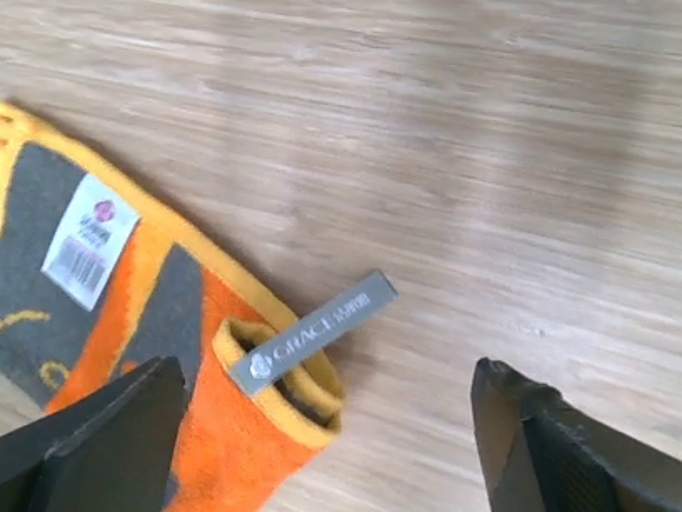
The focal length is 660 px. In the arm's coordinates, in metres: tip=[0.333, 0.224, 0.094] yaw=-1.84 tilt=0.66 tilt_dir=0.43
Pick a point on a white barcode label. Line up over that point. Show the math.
White barcode label: at (97, 220)
Going straight down, the gripper lands at: (438, 262)
Offset right in the picture ≈ -0.146 m
Offset up in the picture ≈ -0.003 m
Picture right, in the arm's axes = (cos(yaw), sin(yaw)) = (cos(-1.84), sin(-1.84)) = (-0.266, -0.964)
Picture up, in the arm's axes = (-sin(yaw), cos(yaw)) = (0.964, -0.266)
Move = offset right * picture right + offset up * picture up = -0.146 * (-0.266, -0.964) + (-0.003) * (0.964, -0.266) = (0.036, 0.142) m
New position = tip + move = (0.333, 0.224) + (0.036, 0.142) = (0.369, 0.366) m
Distance to move = sqrt(0.036^2 + 0.142^2) = 0.146 m
Lined up before moving (within 0.02 m)? 0.146 >= 0.02, so no
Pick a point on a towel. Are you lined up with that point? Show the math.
Towel: at (79, 279)
Going straight down, the gripper lands at: (438, 262)
Offset right in the picture ≈ -0.163 m
Offset up in the picture ≈ -0.033 m
Picture right, in the arm's axes = (cos(yaw), sin(yaw)) = (cos(-1.84), sin(-1.84)) = (-0.266, -0.964)
Picture up, in the arm's axes = (-sin(yaw), cos(yaw)) = (0.964, -0.266)
Move = offset right * picture right + offset up * picture up = -0.163 * (-0.266, -0.964) + (-0.033) * (0.964, -0.266) = (0.012, 0.166) m
New position = tip + move = (0.333, 0.224) + (0.012, 0.166) = (0.345, 0.390) m
Distance to move = sqrt(0.012^2 + 0.166^2) = 0.166 m
Lined up (within 0.02 m)? 0.166 >= 0.02, so no
